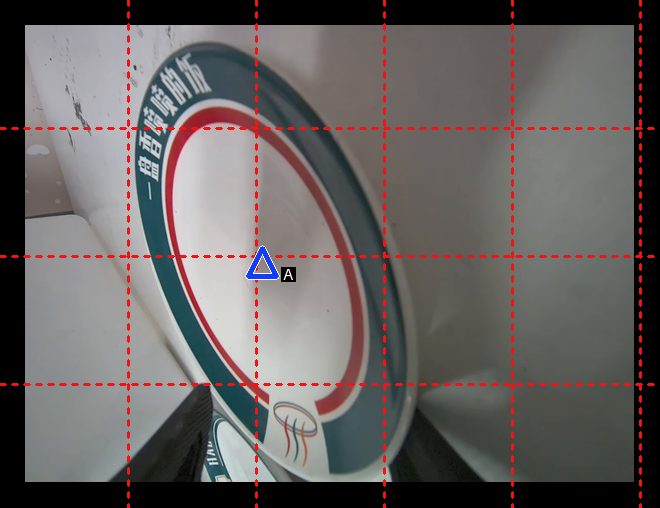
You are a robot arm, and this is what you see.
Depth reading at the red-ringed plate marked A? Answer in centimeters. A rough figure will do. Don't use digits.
Eleven centimetres
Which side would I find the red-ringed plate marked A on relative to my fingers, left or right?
Left
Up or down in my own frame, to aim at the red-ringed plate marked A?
Up
